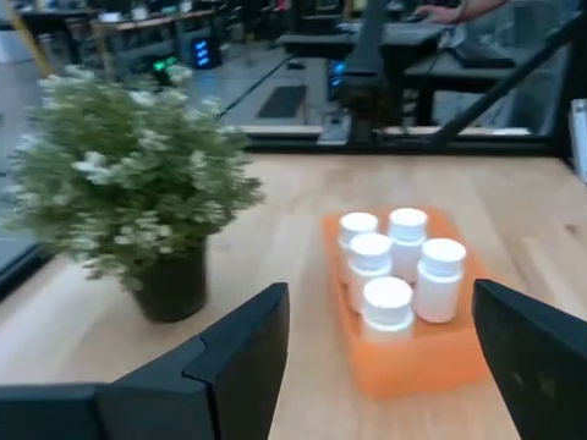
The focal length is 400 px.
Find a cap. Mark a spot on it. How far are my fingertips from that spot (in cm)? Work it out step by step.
Where the fingertips would meet: pixel (378, 293), depth ≈ 11.0 cm
Cap: pixel (443, 256), depth ≈ 33.7 cm
Ahead = object depth - fingertip depth = 33.7 - 11.0 = 22.7 cm
Right of the fingertips ≈ 7.6 cm
Down from the fingertips ≈ 0.8 cm
Straight-line distance = √(ahead² + right² + down²) = √(22.7² + 7.6² + 0.8²) = 24.0 cm
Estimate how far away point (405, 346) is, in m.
0.265
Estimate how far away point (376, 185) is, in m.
0.622
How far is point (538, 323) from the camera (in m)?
0.076
